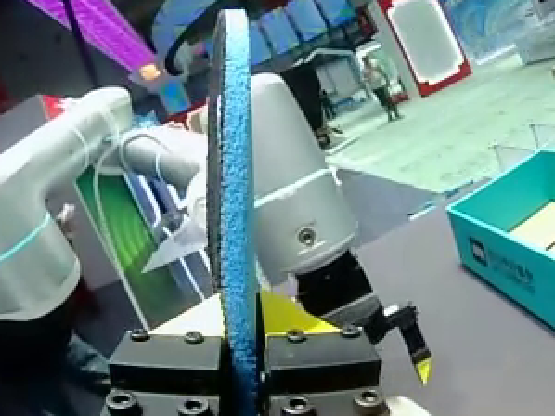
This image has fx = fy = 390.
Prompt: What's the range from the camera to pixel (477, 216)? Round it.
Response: 78 centimetres

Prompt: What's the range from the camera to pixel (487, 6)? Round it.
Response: 690 centimetres

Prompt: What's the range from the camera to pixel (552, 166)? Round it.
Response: 74 centimetres

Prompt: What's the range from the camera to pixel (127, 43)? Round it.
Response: 731 centimetres

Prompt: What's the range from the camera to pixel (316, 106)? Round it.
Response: 766 centimetres

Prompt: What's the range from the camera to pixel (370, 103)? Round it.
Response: 787 centimetres

